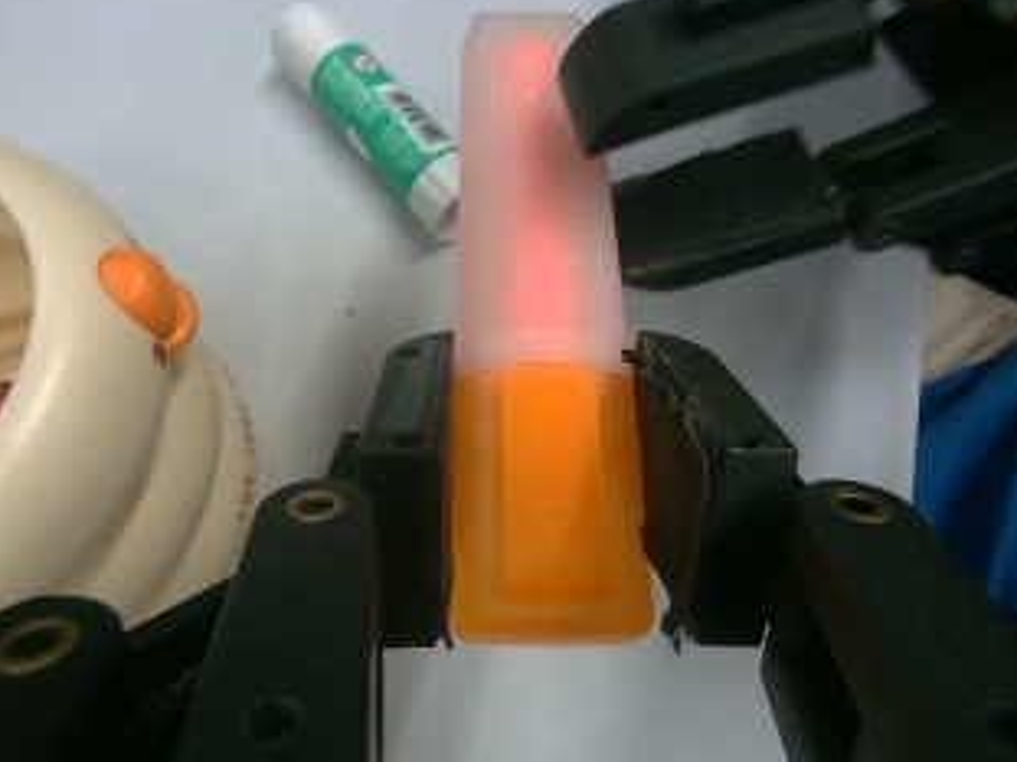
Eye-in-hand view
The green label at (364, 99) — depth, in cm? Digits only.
23
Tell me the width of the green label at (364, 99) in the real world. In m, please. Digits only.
0.02
